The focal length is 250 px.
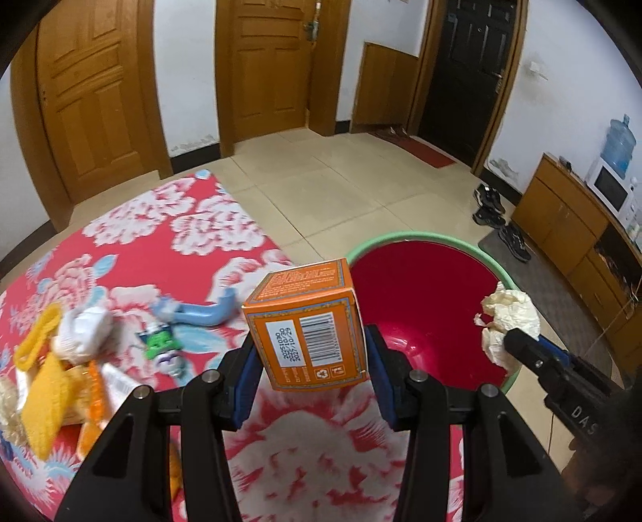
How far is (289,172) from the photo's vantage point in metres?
1.420

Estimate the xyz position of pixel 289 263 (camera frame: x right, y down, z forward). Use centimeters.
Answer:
(-2.6, -0.2, 22.4)

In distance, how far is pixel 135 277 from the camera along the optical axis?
0.646ft

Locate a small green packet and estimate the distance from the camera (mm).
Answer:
(159, 341), 143 mm

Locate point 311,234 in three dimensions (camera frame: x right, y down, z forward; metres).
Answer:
(-0.026, -0.136, 1.076)

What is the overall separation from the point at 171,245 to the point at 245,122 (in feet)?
6.009

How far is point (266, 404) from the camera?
14.2 centimetres

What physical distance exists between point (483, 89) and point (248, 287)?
8.286ft

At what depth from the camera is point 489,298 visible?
0.170m

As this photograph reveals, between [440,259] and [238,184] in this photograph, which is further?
[238,184]

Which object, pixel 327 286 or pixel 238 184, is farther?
pixel 238 184

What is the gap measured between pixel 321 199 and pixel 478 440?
127.4cm

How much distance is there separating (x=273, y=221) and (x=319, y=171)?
55.9 cm

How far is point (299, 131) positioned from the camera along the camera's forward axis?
192.7cm

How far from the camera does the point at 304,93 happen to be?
1771mm

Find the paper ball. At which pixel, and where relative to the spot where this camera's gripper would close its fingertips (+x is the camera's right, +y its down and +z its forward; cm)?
(508, 317), offset (14.4, 0.5, 1.2)

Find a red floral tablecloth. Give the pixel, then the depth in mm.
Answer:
[169, 225], 247 mm

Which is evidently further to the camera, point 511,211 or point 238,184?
point 511,211

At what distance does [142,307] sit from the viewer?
0.177 metres

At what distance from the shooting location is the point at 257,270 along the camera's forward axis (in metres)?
0.215

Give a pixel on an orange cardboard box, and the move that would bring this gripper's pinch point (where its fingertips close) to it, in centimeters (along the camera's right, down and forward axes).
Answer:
(309,321), offset (-0.3, -1.5, -4.3)
